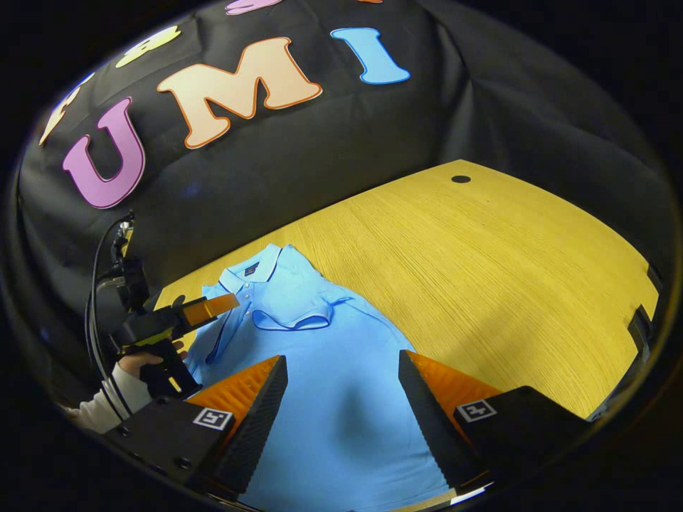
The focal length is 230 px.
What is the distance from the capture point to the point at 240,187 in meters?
0.507

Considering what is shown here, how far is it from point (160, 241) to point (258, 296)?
38.3 centimetres

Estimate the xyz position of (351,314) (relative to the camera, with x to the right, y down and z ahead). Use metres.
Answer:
(0.014, 0.093, 0.307)

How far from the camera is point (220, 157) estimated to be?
17.43 inches

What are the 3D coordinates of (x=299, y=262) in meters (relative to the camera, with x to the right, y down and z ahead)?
(-0.080, 0.015, 0.431)

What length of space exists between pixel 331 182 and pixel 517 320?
549 millimetres

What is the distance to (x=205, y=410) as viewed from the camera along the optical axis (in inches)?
2.43

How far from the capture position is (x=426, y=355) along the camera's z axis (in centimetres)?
22.7

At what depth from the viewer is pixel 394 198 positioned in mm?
548

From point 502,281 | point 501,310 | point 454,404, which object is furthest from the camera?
point 502,281

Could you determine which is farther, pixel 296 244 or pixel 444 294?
pixel 296 244

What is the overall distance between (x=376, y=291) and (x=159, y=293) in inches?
27.32

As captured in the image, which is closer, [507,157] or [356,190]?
[356,190]

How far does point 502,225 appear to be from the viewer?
34.7 centimetres

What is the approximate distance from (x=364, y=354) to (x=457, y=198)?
43.3cm

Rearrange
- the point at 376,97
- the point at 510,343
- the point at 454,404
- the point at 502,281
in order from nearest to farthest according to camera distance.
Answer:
the point at 454,404
the point at 510,343
the point at 502,281
the point at 376,97

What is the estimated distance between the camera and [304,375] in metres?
0.249

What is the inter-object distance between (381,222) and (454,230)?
0.156m

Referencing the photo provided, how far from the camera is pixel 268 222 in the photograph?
1.943 feet

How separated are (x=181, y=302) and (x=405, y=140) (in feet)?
2.653

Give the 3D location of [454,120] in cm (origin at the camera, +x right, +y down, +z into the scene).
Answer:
(38.3, -52.7, 57.3)

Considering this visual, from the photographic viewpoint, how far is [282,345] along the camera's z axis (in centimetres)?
29.5
